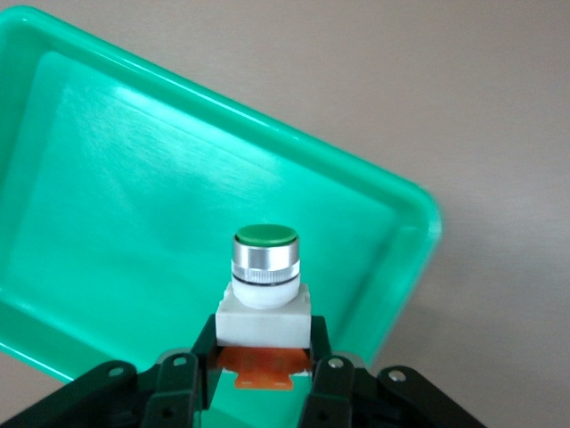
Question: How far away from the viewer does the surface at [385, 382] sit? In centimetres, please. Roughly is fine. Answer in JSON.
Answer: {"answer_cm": 11}

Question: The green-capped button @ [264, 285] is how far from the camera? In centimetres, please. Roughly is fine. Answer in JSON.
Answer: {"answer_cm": 13}

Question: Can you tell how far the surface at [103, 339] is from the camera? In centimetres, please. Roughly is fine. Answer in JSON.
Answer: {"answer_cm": 29}

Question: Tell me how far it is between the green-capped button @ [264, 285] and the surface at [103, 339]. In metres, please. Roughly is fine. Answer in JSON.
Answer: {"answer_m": 0.23}

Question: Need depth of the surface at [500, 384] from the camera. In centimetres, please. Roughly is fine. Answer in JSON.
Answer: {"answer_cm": 26}

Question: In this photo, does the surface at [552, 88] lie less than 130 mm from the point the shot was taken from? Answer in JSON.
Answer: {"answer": false}

